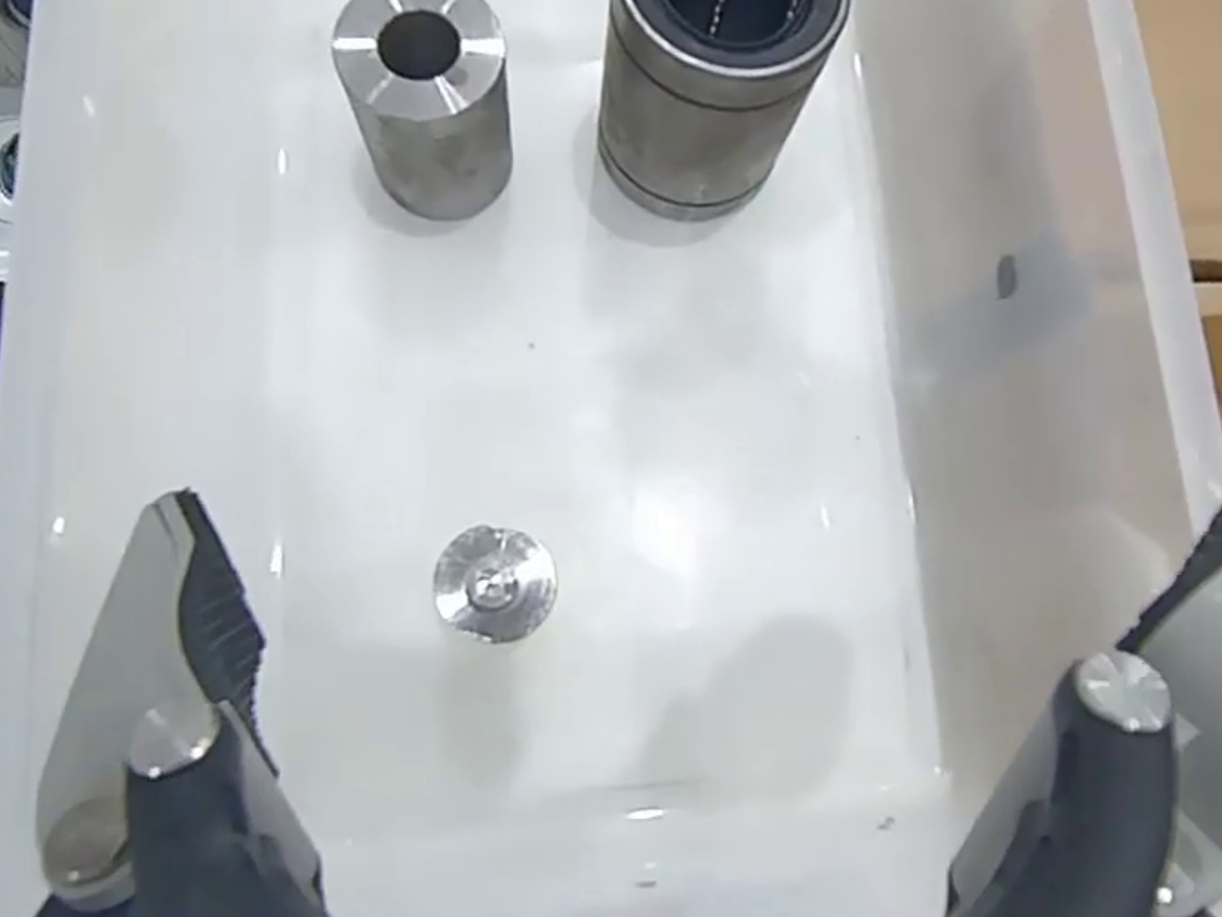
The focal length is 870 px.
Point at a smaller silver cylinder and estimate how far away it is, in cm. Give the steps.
Pixel: (420, 50)
Endpoints: (358, 123), (504, 68)
Apparent size = √((504 - 358)² + (123 - 68)²) = 156 px
Real size ≈ 3.5 cm
Depth = focal length · real size / apparent size = 870 · 3.5 / 156 = 19.5 cm
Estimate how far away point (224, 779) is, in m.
0.079
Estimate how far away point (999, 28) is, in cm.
19.6
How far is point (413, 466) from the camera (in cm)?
22.7
